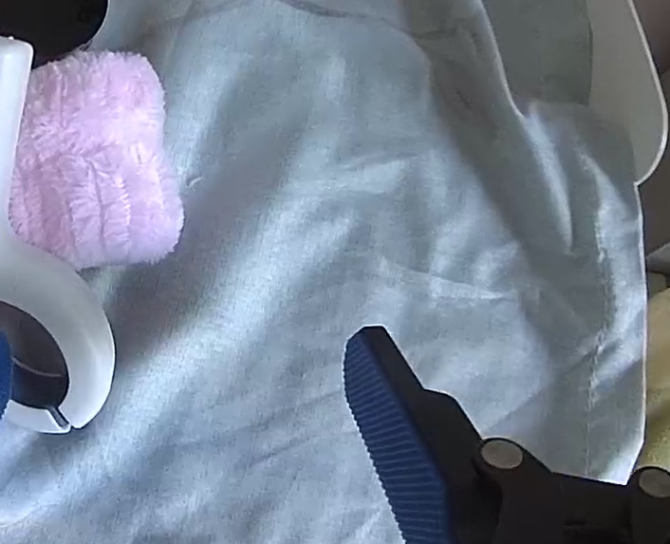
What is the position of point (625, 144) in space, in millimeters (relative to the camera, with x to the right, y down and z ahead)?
(104, -39, 183)

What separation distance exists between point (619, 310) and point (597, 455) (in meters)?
0.045

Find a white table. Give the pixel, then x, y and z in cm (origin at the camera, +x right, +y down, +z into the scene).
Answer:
(617,31), at (11.1, -8.1, 18.7)

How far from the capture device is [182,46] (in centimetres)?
16.3

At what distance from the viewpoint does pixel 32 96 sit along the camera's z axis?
0.116 m

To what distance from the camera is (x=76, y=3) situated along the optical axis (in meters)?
0.132

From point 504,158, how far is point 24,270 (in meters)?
0.147

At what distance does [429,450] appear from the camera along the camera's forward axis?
0.086 m

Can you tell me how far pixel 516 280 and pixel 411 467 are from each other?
10.4 cm

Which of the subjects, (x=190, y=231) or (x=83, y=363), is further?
(x=190, y=231)

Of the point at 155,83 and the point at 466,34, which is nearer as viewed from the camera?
the point at 155,83

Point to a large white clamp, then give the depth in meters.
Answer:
[1,240], 0.105 meters

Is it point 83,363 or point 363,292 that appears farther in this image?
point 363,292

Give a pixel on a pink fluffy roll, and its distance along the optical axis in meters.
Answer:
[79, 163], 0.118 meters

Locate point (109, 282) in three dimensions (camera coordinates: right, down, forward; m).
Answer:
(-0.058, 0.004, 0.144)

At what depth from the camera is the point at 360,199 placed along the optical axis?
0.171 metres

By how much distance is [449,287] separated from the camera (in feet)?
0.567

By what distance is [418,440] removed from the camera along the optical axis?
0.290 ft

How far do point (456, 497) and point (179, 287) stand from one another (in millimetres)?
96

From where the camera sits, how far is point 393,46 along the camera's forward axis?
18.9 centimetres
